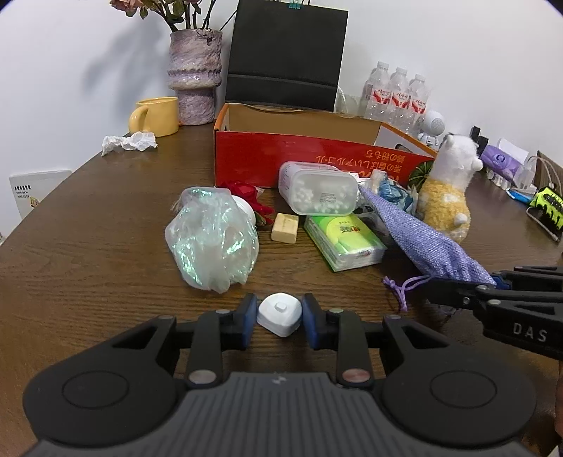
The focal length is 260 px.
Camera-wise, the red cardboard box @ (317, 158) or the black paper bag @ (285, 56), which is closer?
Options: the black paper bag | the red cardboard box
the red cardboard box
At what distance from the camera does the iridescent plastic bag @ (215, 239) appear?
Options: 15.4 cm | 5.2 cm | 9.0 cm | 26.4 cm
15.4 cm
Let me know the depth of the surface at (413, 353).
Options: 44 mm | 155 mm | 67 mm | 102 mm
67 mm
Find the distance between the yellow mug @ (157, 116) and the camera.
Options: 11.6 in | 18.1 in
18.1 in
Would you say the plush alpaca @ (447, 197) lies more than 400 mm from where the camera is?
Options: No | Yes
No
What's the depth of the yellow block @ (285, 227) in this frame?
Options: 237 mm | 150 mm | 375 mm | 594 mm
237 mm
